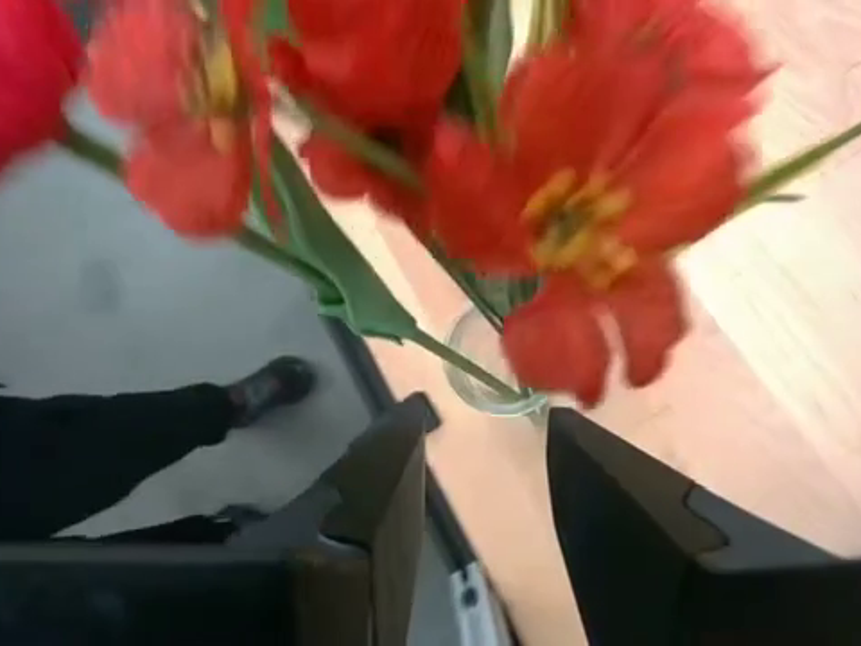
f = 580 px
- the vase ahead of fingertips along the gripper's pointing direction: 0.249 metres
